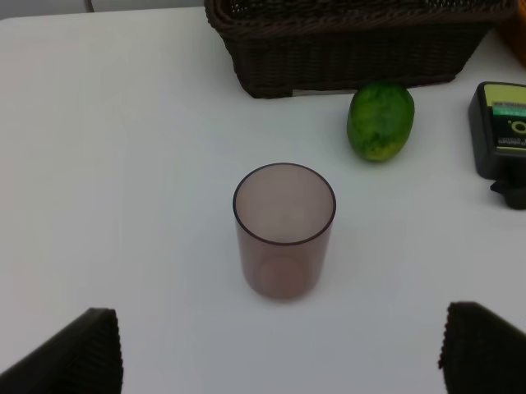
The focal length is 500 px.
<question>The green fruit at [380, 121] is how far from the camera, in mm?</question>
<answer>448</answer>
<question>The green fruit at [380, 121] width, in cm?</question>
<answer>5.9</answer>
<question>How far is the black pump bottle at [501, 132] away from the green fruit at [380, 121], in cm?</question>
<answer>11.0</answer>
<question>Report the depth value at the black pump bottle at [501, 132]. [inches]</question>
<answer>17.8</answer>
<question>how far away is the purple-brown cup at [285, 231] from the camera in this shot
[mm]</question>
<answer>389</answer>
